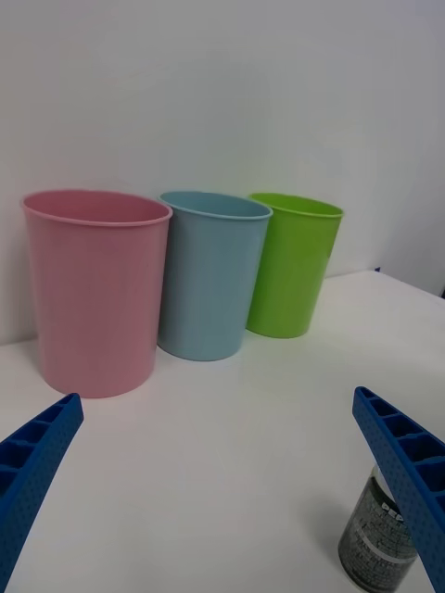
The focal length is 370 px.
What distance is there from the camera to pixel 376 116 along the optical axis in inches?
30.80

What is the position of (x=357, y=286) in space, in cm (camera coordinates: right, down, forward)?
(35.0, -3.0, 93.3)

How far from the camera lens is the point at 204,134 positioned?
22.16 inches

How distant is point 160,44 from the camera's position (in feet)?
1.542

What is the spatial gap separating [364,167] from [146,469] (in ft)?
2.572

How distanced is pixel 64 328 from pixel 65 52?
1.040ft

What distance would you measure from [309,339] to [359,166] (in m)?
0.440

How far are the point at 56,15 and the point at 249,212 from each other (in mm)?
336

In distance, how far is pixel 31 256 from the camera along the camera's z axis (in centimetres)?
38.9

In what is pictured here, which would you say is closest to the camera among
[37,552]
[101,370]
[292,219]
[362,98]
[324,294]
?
[37,552]

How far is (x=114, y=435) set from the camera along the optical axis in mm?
402

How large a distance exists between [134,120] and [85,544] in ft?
1.593

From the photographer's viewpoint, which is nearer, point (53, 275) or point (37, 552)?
point (37, 552)

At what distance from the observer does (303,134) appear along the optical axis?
684 mm

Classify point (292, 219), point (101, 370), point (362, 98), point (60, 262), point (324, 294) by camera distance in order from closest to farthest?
1. point (60, 262)
2. point (101, 370)
3. point (292, 219)
4. point (362, 98)
5. point (324, 294)

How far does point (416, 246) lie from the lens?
1185mm

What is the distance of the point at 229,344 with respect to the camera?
555 mm

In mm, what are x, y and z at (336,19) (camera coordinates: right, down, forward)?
(195, -473, 612)

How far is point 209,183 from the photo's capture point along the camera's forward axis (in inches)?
23.89

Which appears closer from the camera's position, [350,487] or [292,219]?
[350,487]

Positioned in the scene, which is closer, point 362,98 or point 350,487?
point 350,487

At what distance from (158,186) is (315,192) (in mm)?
373

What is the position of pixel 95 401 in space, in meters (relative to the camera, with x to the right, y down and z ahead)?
(-0.153, 0.126, 0.443)
